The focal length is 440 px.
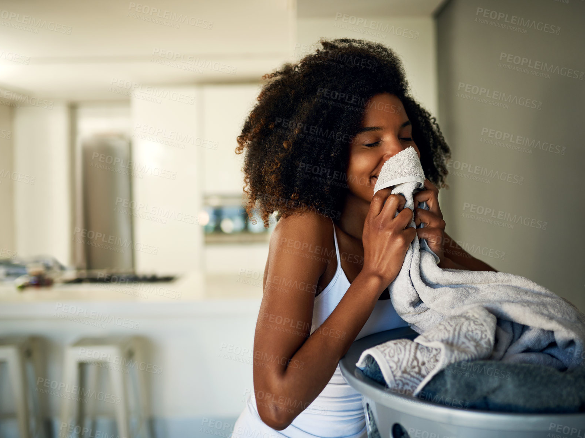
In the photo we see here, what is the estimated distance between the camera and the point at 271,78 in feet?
3.72

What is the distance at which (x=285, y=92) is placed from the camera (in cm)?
101

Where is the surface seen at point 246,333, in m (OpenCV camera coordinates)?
(-0.24, 0.60, 2.29)

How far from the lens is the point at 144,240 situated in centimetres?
431

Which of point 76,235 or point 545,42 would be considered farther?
point 76,235

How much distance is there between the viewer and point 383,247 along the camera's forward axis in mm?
732

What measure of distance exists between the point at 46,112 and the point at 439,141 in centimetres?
474

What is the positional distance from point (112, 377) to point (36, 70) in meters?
3.16

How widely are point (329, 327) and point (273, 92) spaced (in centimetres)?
59

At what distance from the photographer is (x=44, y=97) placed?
469cm

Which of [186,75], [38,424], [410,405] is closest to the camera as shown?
[410,405]

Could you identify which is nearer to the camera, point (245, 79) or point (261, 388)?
point (261, 388)

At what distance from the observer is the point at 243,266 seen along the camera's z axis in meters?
4.24

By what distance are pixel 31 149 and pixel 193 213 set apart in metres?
2.04

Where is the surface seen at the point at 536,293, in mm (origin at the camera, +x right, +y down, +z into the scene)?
(345, 105, 624)

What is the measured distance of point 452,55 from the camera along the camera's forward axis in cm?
218

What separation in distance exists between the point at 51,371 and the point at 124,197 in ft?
8.55

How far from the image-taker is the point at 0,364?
89.2 inches

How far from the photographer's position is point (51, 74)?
13.2 feet

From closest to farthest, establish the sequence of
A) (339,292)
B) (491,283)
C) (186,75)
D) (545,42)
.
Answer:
(491,283) → (339,292) → (545,42) → (186,75)

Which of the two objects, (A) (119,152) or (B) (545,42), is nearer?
(B) (545,42)

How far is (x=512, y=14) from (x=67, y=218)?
181 inches

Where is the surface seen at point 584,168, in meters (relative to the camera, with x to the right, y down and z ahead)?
(0.71, -0.12, 1.08)
